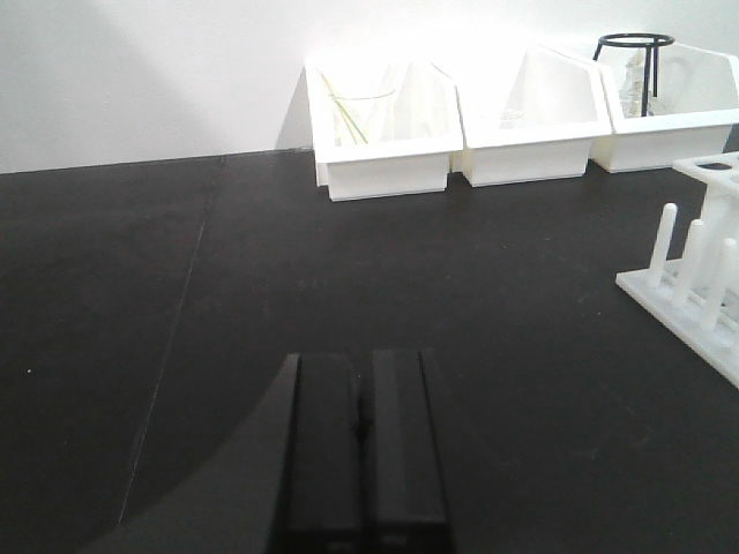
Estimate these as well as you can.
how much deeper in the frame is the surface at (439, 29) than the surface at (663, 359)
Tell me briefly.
It's 15.3 inches deeper.

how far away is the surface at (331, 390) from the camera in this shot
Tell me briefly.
I'd say 3.9 inches.

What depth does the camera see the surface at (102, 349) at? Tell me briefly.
It's roughly 16.6 inches from the lens.

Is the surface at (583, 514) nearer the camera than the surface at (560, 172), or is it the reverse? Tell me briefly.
That would be the surface at (583, 514).

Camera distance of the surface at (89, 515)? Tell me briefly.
11.6 inches from the camera.

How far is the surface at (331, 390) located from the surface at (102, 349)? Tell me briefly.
Close to 14.6 inches.

